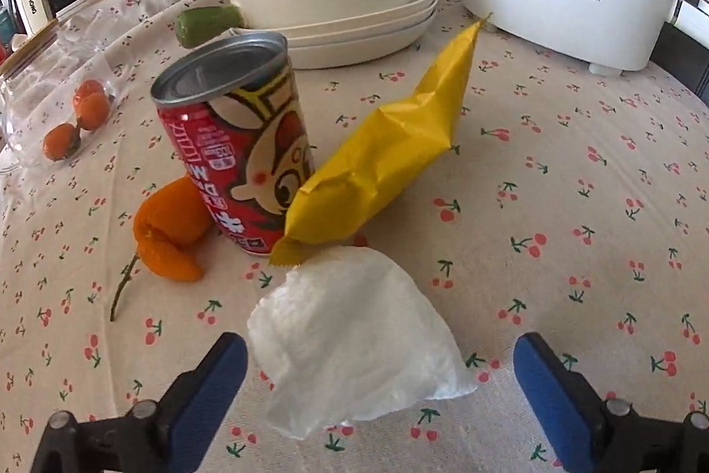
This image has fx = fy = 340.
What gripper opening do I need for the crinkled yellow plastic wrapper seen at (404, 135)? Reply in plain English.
The crinkled yellow plastic wrapper seen at (404, 135): about 1.0 inches.
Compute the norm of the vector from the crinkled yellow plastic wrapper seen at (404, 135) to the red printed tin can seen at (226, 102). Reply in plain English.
It comes to 2.3 inches.
